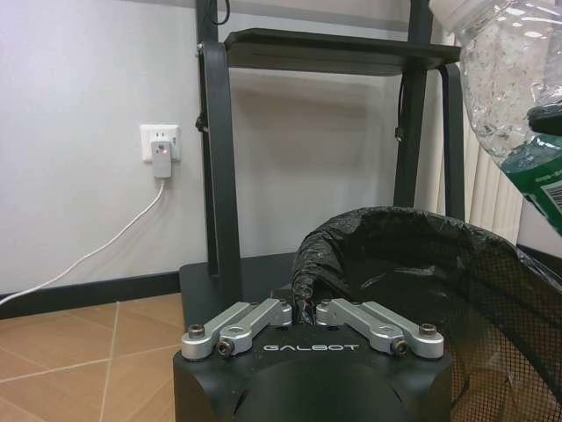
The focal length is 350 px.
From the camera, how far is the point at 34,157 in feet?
2.429

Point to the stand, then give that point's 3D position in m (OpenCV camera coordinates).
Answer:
(219, 158), at (-0.112, -0.102, 0.610)

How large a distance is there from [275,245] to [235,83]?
0.450m

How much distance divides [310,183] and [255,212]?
0.178 m

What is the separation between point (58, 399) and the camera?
568 millimetres

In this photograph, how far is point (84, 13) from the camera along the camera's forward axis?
0.706 m

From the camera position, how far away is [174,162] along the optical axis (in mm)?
841

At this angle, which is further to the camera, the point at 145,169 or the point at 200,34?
the point at 145,169

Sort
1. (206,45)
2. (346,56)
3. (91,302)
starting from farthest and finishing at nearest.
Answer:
(91,302) > (346,56) > (206,45)

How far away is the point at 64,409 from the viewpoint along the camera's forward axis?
1.808 ft

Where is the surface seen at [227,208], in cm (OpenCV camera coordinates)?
(-9.8, -1.4, 62.1)

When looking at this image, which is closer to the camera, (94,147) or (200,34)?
(200,34)

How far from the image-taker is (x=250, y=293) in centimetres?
75.0

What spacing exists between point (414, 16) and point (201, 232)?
0.757 metres

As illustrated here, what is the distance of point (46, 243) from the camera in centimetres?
79.1

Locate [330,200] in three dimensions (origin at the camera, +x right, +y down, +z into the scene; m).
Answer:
(0.143, -0.049, 1.027)

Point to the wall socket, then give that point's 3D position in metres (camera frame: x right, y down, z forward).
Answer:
[147,143], at (-0.317, -0.171, 0.804)

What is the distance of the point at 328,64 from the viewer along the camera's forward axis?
0.756 meters

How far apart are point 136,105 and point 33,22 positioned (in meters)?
0.233
